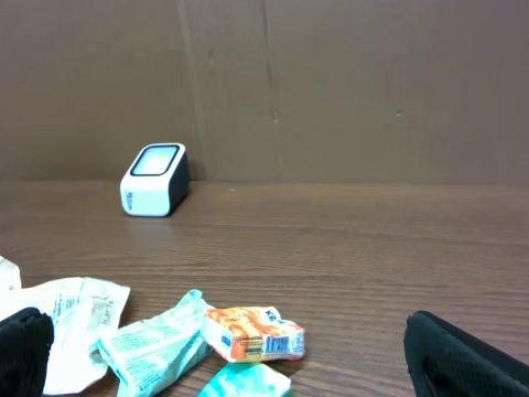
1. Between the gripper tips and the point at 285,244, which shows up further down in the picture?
the gripper tips
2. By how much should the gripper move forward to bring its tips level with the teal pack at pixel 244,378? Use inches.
approximately 4.4 in
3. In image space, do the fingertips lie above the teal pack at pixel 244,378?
yes
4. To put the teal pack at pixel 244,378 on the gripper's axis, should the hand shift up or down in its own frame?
down
